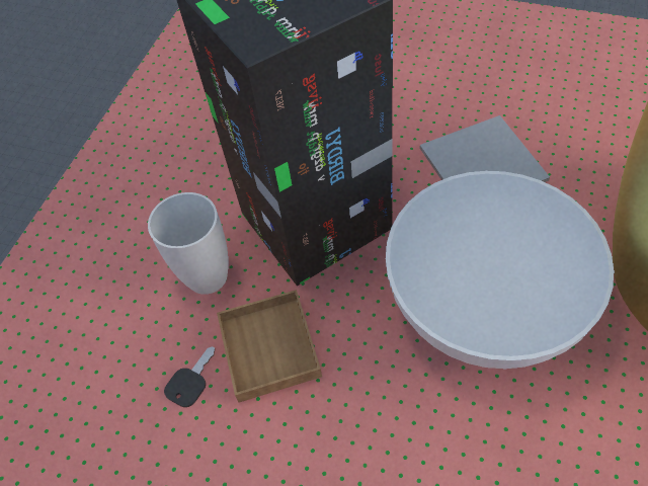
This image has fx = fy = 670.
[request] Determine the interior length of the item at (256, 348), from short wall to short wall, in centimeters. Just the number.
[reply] 6.7
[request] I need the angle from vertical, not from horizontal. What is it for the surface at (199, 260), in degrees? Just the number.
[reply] 2
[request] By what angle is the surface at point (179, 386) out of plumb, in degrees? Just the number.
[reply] 90
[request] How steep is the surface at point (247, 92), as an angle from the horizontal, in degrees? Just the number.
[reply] 89
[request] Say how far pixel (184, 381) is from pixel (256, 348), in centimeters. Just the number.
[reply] 5.8
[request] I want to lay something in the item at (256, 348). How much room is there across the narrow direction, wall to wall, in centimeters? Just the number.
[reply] 6.0
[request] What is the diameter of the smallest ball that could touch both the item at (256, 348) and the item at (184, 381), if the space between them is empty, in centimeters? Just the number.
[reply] 0.8
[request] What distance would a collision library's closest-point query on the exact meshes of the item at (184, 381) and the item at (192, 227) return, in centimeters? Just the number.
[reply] 4.7
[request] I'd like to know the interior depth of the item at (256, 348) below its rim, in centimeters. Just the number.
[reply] 1.3
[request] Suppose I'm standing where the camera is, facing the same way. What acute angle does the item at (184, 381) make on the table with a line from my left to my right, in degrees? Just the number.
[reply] 59
